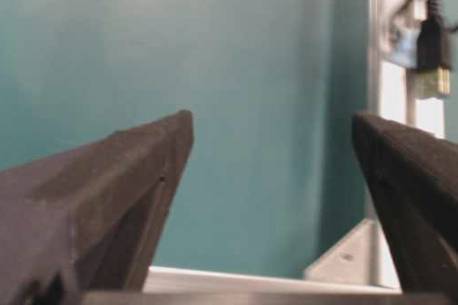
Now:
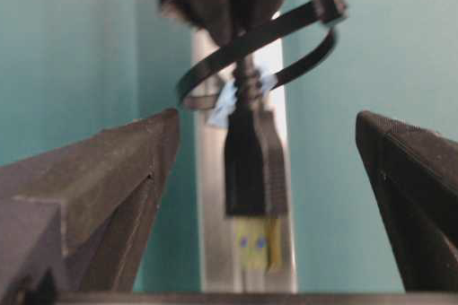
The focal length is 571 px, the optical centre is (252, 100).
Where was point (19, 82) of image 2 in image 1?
[253, 33]
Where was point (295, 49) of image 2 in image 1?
hidden
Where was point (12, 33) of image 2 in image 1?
[252, 4]
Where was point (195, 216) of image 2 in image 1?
hidden
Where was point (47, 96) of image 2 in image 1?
[270, 43]
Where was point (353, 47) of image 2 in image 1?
out of view
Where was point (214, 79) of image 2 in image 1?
[397, 29]
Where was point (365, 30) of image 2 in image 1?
out of view
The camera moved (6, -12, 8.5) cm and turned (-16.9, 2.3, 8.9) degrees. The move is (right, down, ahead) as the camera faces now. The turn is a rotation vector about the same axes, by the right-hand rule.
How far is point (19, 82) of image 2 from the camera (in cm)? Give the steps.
Match in image 1: (253, 33)
Lens distortion: small
Without the rotation = (253, 33) rotated by (16.9, -2.3, -8.9) degrees = (204, -146)
Shift in y = -146 - 82 = -228 px
Pixels from centre = -146 - 100 = -246 px
Depth = (focal length * move down - pixels from centre * move ahead) / shift = (571 * (-12) - (-246) * 8.5) / (-228) = (-6852 - (-2091)) / (-228) = -4761 / (-228) = 20.9 cm
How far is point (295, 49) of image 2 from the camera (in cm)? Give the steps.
Match in image 1: hidden, so can't triangulate
Depth ≈ 22.4 cm
